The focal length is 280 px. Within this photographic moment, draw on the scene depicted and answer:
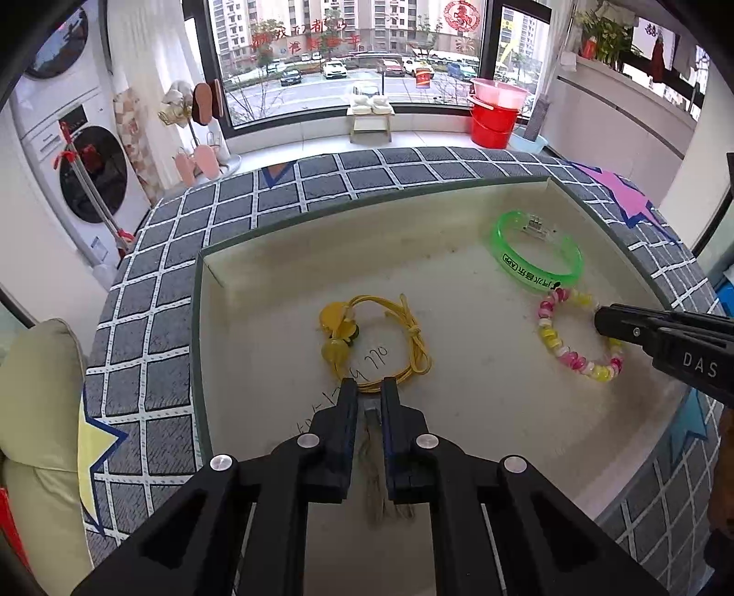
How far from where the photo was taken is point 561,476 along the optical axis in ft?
0.328

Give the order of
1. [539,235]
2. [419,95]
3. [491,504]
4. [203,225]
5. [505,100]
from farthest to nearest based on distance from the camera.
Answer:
[419,95] > [505,100] > [203,225] > [539,235] > [491,504]

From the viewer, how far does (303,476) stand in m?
0.067

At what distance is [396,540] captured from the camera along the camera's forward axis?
0.302ft

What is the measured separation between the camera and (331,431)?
84 mm

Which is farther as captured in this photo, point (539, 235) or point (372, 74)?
point (372, 74)

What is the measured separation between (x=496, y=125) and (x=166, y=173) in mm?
2030

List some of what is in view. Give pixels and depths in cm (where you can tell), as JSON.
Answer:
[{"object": "yellow cord bracelet", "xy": [367, 339]}, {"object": "tray", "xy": [321, 229], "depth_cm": 16.4}, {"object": "green bangle", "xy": [537, 259]}, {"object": "bead bracelet", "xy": [574, 339]}, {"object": "thin brownish cord", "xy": [374, 482]}]

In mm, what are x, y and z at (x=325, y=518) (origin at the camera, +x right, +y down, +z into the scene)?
(-19, 89, 98)

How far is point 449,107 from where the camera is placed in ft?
4.784

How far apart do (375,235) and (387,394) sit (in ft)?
0.356

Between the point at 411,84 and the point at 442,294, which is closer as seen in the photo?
the point at 442,294

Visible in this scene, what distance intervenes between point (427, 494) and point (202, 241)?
0.231m

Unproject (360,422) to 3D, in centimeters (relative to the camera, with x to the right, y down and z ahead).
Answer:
(-0.4, 4.9, 12.2)

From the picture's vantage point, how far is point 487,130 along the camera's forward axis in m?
1.378

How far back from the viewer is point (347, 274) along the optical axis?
0.558ft

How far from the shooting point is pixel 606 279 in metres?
0.173

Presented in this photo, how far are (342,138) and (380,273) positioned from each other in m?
1.737
